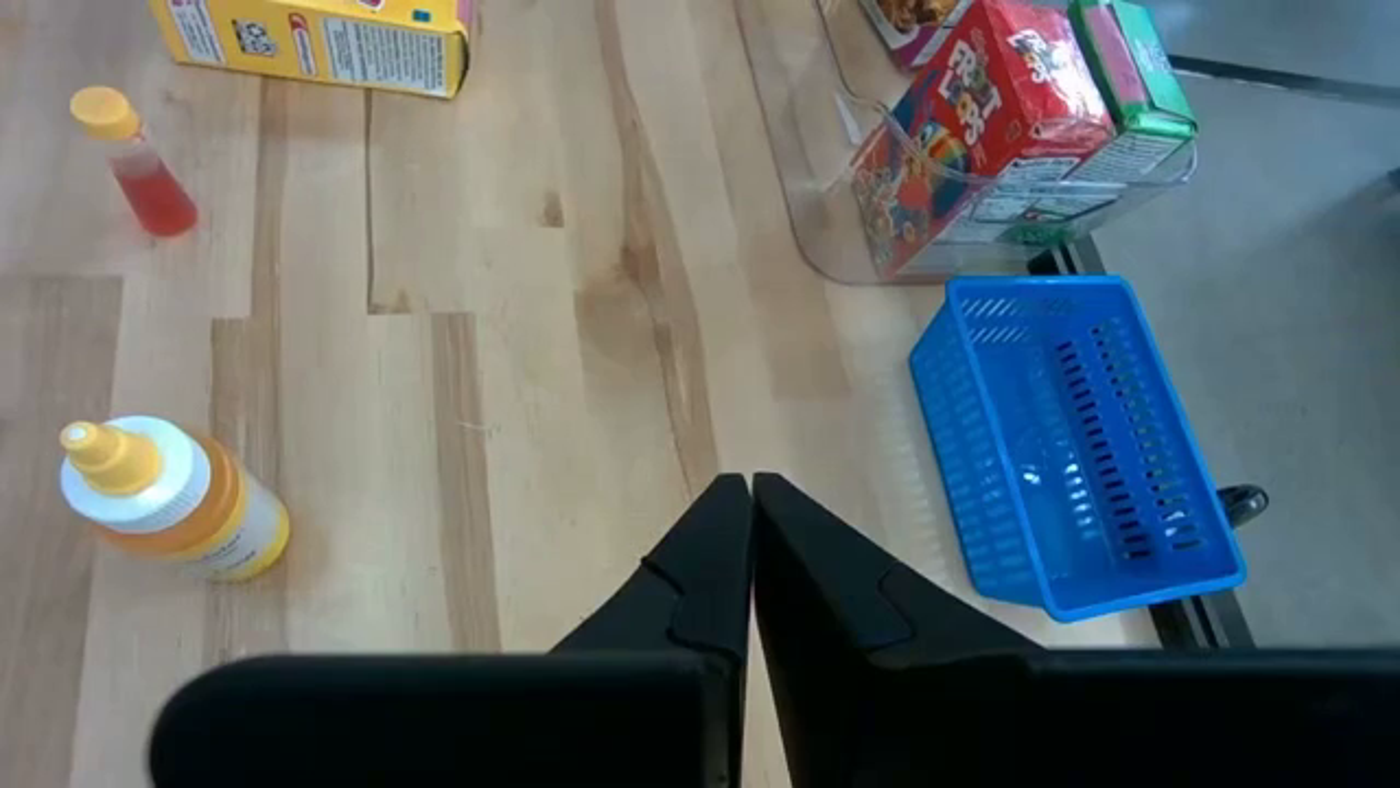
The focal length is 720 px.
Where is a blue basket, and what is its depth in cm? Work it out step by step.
Pixel: (1097, 537)
Edges: (943, 475), (1179, 409)
Size in pixels = sqrt((1179 - 943)^2 + (475 - 409)^2) = 245 px
Real size ≈ 11.5 cm
Distance from the camera = focal length * real size / size in pixels = 720 * 11.5 / 245 = 33.8 cm
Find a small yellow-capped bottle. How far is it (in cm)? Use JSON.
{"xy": [171, 500], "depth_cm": 17.6}
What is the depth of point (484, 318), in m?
0.32
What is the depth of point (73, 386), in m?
0.26
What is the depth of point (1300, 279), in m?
1.93
